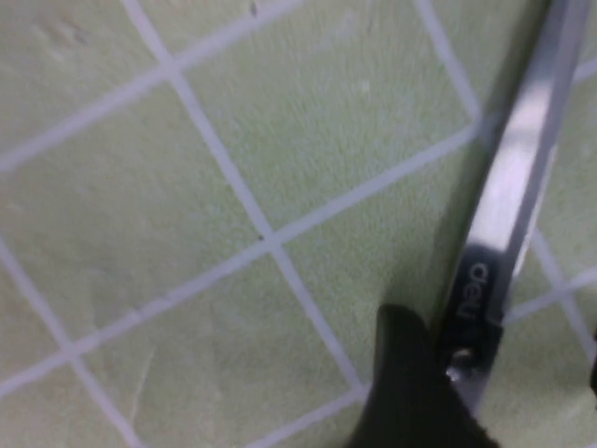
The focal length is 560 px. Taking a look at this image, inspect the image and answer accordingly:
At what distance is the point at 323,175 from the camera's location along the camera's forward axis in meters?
0.119

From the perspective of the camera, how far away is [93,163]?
4.66 inches

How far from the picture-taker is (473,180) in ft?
0.393

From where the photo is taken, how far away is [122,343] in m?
0.126

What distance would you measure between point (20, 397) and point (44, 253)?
34mm

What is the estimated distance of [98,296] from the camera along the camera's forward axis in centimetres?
12.4

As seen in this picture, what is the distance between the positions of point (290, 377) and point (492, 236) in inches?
2.11

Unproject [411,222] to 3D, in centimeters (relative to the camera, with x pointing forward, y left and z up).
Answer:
(12.1, -2.5, 0.3)

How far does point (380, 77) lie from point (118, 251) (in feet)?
0.216

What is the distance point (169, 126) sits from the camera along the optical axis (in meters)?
0.117

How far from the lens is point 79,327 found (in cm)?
12.5

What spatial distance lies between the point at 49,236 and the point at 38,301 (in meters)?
0.015

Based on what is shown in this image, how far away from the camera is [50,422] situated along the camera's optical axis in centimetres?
12.9

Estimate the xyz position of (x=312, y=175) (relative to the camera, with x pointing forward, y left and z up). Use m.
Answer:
(0.119, -0.004, 0.013)

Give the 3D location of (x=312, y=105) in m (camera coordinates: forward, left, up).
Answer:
(0.117, -0.004, 0.027)

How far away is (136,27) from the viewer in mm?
114

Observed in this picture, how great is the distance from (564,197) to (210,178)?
2.92 inches

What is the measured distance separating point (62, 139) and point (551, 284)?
0.107 meters
